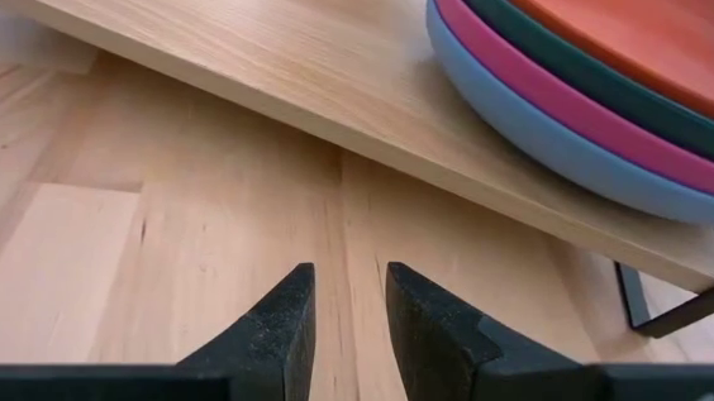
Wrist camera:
To lose sight of the light-blue plate at pixel (560, 148) as quickly as possible by panning, which way should the camera go, left or right? left
Suppose another picture is butted against this photo's right edge. Is the pink plate at pixel (593, 122) nearer that shared border than the opposite edge? yes
